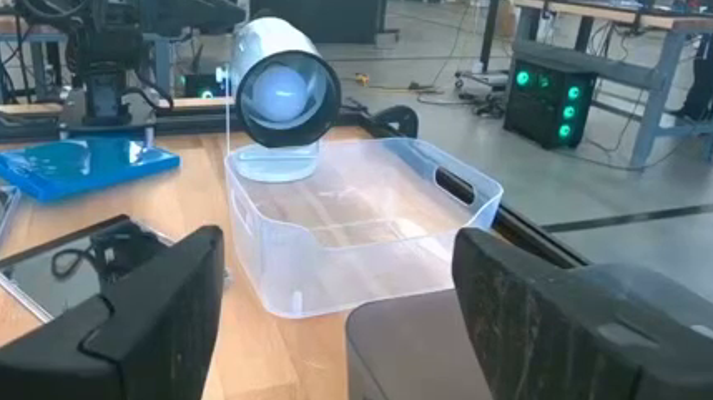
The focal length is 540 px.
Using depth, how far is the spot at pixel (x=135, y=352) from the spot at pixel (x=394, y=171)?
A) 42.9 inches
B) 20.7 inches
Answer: B
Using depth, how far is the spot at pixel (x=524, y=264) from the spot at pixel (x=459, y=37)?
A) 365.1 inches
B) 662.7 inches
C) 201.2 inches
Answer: C
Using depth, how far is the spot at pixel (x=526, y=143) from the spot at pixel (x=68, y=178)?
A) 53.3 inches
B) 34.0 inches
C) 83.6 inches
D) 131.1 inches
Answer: D
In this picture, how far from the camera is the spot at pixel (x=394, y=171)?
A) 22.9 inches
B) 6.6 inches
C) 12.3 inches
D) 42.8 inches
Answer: A
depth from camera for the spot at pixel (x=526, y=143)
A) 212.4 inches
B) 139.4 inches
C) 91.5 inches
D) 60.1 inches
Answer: B
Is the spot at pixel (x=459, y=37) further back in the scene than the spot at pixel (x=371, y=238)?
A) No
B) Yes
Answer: B
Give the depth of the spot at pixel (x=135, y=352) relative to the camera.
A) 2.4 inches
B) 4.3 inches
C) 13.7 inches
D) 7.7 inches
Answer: A
